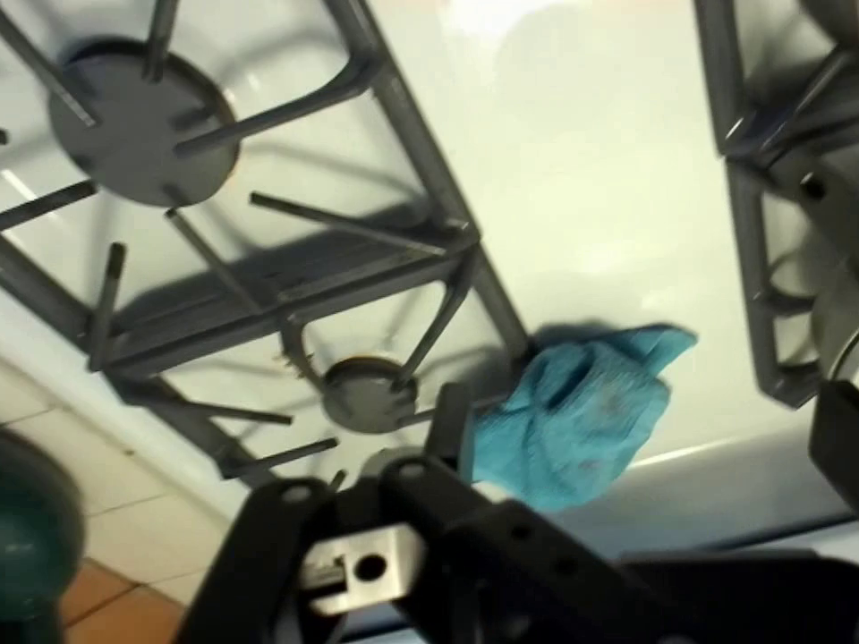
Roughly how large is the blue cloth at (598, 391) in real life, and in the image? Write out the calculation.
Actual size ~ 16.2 cm
Opposite edges: (510, 491), (657, 326)
Size in the image = sqrt((657 - 510)**2 + (491 - 326)**2) = 221 px
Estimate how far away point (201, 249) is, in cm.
33.7
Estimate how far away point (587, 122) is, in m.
0.338
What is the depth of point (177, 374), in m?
0.452
